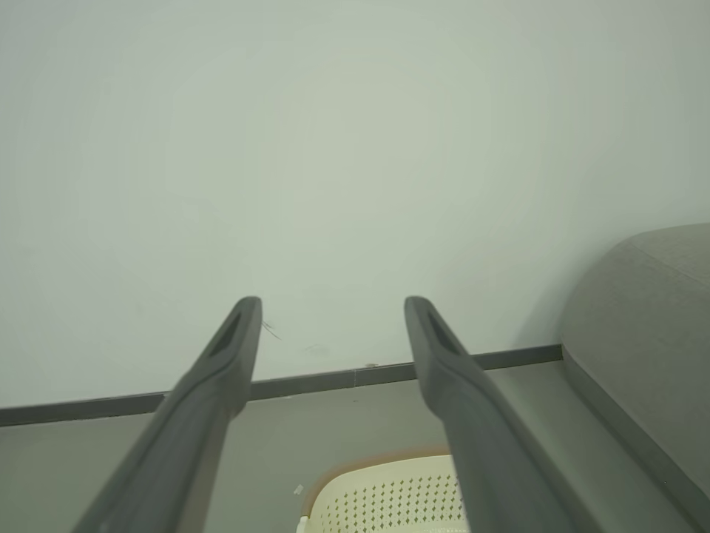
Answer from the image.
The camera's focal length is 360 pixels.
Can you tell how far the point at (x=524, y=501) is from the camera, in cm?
6 cm
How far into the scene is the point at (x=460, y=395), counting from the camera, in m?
0.08 m
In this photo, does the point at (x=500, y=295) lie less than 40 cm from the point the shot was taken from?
No
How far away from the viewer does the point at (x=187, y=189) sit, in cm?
47 cm
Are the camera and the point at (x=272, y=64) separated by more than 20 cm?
Yes
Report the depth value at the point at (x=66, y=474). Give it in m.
0.52 m
